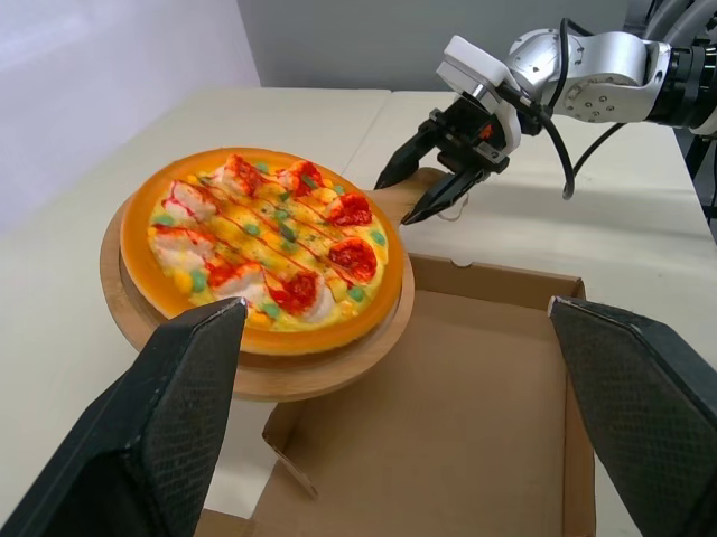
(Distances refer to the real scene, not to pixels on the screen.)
The vector from pixel (208, 209) to pixel (478, 282) has a length of 22.3 cm.
The distance from pixel (449, 379) to pixel (606, 389) is 26.0 cm.
As the crow flies, pixel (202, 237) to pixel (570, 105) is 31.4 cm.
The distance from the camera to pixel (410, 470) is 29.2 cm.
The extra depth of pixel (449, 379) over pixel (202, 237) is 9.4 cm.
The depth of pixel (606, 389) is 8.0 cm.
The camera is separated from pixel (478, 282) by 36.8 cm.
Subtracting the depth of pixel (208, 209) from that of pixel (570, 105) gives 11.4 cm.
